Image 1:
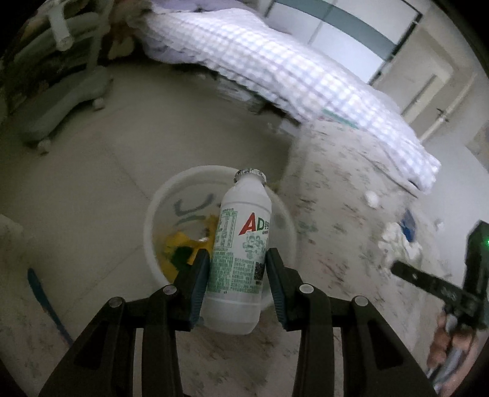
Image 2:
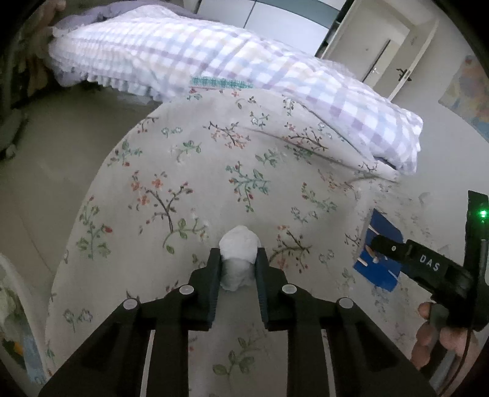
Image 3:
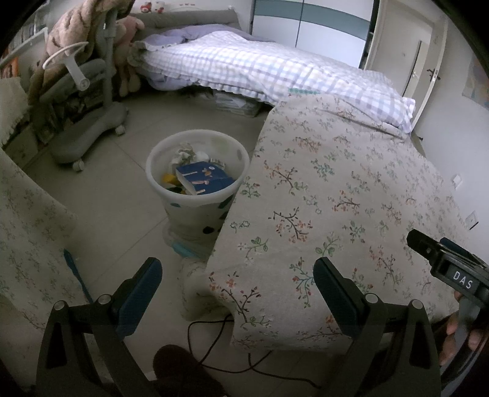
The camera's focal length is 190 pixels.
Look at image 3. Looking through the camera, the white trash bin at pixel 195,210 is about twenty-eight centimetres away.
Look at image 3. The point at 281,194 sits twenty-six centimetres from the camera.
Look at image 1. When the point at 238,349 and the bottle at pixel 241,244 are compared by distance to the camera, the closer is the bottle at pixel 241,244.
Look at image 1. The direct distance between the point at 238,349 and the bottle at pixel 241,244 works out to twenty centimetres.
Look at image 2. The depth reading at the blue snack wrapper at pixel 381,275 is fifteen centimetres.
